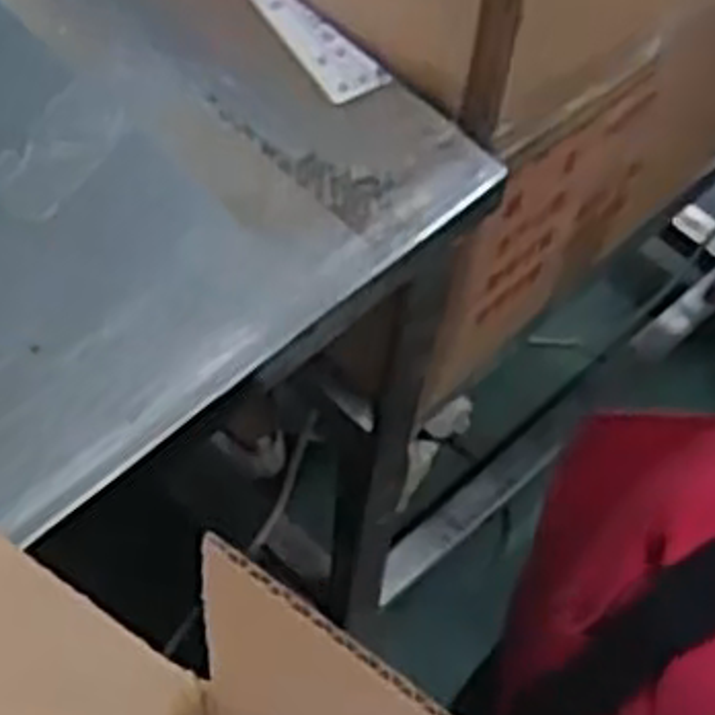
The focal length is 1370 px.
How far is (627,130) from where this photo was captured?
92.7 cm

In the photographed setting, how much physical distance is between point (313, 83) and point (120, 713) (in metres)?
0.379

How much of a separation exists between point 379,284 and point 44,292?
0.167 m

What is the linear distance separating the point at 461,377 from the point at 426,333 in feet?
0.740

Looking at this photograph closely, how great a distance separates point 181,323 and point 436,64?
19.9cm

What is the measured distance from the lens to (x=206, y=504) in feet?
4.972

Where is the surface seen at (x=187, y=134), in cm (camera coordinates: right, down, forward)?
(-8.9, -11.5, 72.1)

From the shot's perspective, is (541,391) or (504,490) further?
(541,391)

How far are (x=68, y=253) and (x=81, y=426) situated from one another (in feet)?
0.317

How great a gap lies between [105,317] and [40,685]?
0.204m

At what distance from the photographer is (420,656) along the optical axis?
1.415 meters

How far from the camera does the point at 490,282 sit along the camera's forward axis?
3.079 feet

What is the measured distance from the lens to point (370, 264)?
695mm

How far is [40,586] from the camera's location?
21.52 inches

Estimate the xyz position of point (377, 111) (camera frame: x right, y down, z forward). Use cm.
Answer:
(0.9, -12.9, 74.3)

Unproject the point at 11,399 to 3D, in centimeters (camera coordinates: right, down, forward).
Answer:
(-16.5, 2.0, 64.2)

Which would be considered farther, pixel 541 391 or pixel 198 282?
pixel 541 391

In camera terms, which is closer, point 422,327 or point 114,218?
point 114,218

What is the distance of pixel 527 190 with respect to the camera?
88.2 centimetres

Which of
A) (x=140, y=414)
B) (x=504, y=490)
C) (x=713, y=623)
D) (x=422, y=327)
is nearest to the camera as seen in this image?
(x=713, y=623)

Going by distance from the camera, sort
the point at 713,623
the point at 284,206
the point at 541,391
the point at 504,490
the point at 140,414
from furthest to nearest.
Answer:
the point at 541,391
the point at 504,490
the point at 284,206
the point at 140,414
the point at 713,623

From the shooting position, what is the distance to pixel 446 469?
1614 millimetres

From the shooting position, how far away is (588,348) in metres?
1.667
